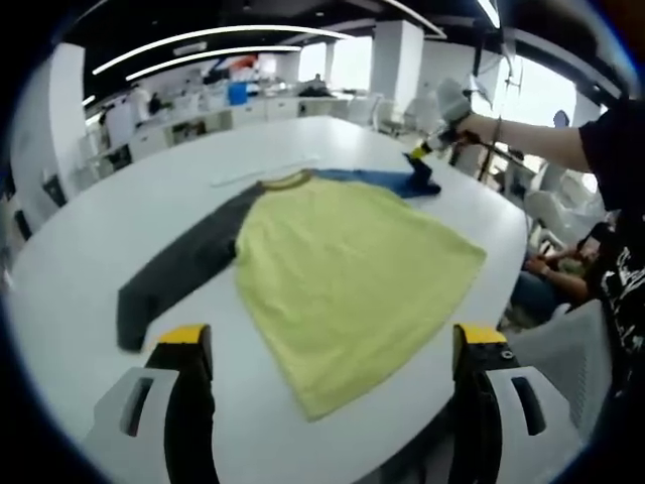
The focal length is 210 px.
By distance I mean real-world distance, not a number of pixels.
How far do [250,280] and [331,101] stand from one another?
3042 mm

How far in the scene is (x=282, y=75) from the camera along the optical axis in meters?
4.495

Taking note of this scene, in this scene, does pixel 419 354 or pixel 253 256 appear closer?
pixel 419 354

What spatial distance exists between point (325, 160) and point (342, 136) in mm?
290

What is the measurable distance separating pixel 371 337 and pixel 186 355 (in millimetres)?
191

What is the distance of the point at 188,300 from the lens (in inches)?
8.86

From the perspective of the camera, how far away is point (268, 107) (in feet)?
6.483

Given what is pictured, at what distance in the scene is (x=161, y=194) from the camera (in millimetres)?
420

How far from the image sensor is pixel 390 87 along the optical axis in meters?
3.332

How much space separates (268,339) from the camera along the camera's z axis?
0.205 metres

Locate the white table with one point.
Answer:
[121,192]

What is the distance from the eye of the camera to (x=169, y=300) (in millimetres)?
218

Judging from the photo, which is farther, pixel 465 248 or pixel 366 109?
pixel 366 109

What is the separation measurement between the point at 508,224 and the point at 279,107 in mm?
2417

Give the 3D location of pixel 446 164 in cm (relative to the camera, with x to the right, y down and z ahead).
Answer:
(42.5, -26.6, 66.9)

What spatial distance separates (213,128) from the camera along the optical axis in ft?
11.225

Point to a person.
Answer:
(605, 150)

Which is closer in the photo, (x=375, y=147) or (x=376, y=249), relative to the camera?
(x=376, y=249)

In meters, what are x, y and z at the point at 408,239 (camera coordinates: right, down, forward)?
(0.129, 0.003, 0.339)
